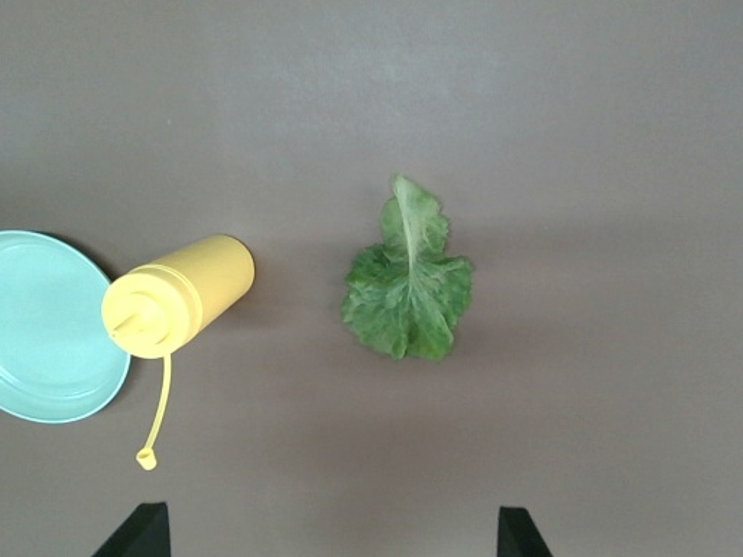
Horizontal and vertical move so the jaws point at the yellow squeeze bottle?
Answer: 0.128 meters left / 0.046 meters up
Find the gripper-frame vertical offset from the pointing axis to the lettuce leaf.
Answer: 0.041 meters up
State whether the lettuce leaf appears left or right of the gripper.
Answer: right
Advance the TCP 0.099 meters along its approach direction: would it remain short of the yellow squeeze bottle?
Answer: yes
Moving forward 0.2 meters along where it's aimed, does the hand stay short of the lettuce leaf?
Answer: yes
